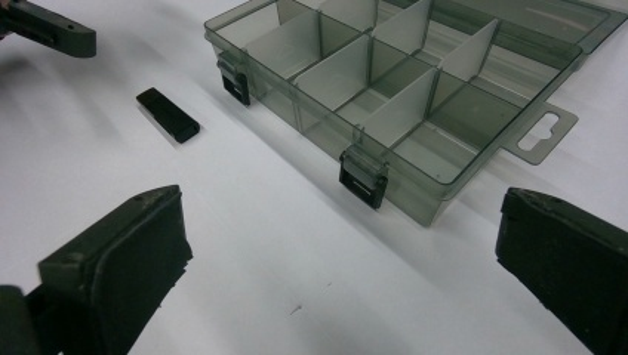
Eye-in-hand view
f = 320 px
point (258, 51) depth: 206 mm
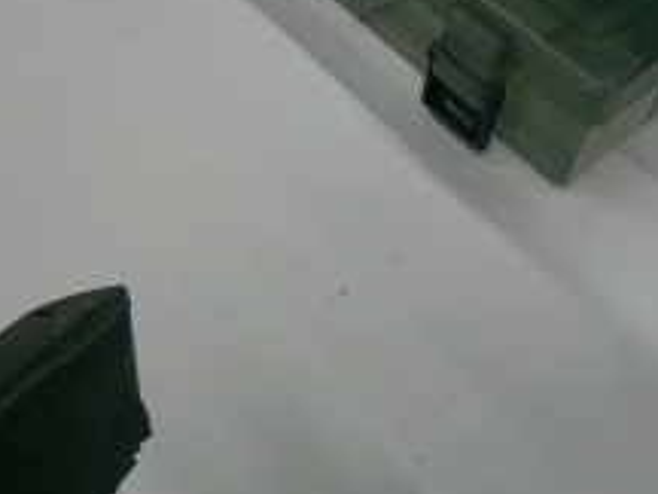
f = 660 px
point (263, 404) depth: 170 mm
